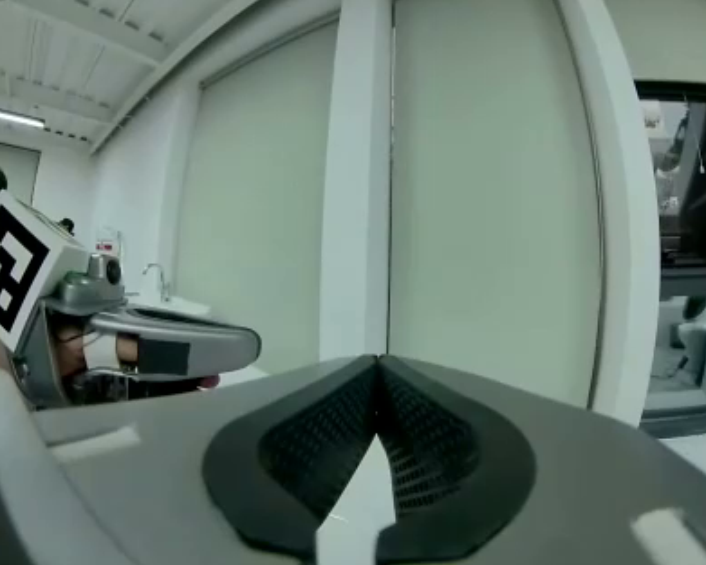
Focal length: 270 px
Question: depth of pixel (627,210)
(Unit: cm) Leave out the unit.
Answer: 52.6

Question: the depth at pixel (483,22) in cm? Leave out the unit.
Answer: 79.6

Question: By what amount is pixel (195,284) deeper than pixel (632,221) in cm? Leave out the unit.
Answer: 139.1

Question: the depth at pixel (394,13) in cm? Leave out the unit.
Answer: 100.7

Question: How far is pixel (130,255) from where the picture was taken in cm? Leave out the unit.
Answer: 227.6

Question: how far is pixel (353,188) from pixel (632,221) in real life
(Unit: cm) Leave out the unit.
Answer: 94.2

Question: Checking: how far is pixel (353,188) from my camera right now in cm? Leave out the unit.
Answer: 100.6

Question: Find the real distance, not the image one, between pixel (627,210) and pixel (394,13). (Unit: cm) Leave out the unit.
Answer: 145.6

